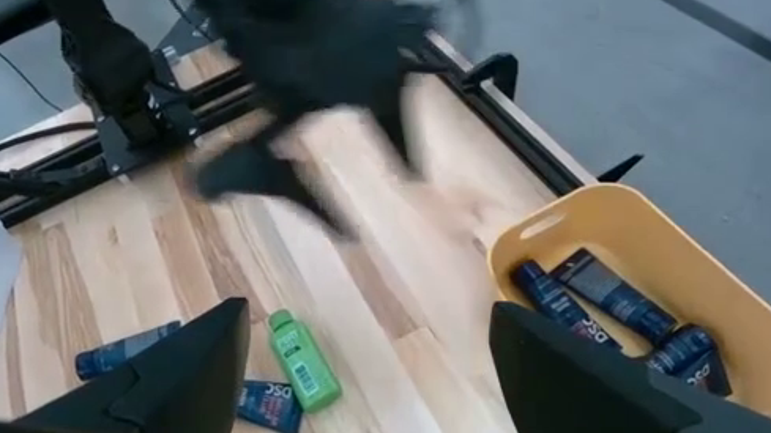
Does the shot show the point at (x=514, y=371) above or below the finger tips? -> below
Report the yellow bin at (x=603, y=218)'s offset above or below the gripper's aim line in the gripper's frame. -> 92 mm down
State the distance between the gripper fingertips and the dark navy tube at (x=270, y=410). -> 375 mm
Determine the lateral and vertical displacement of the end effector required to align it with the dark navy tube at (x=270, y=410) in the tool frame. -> 58 mm to the left, 250 mm down
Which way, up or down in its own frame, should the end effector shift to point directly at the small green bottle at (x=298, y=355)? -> down
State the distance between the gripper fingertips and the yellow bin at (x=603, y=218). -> 424 mm
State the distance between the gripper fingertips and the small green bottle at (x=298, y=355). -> 367 mm
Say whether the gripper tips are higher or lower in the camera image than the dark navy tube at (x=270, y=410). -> higher
